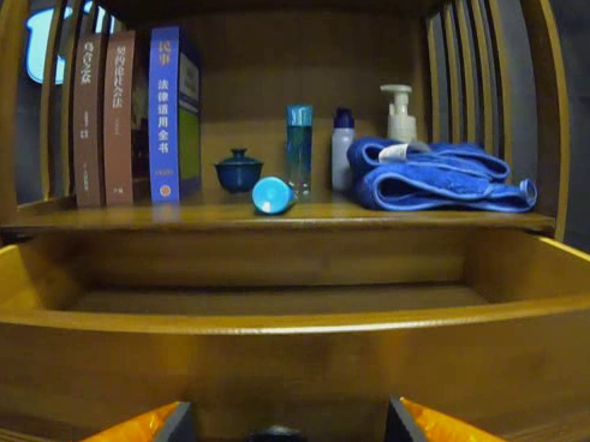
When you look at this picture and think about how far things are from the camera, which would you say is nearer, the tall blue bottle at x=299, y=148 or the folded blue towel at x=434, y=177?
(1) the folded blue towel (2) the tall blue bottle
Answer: (1)
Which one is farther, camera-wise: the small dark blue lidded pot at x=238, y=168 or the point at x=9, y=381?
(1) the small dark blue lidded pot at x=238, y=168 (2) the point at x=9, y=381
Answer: (1)
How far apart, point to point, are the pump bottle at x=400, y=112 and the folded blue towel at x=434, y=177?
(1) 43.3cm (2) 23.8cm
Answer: (2)
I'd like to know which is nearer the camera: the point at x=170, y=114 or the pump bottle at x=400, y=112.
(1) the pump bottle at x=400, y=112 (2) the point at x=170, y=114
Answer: (2)
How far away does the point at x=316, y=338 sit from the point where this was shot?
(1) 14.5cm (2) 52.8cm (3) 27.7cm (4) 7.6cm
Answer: (1)
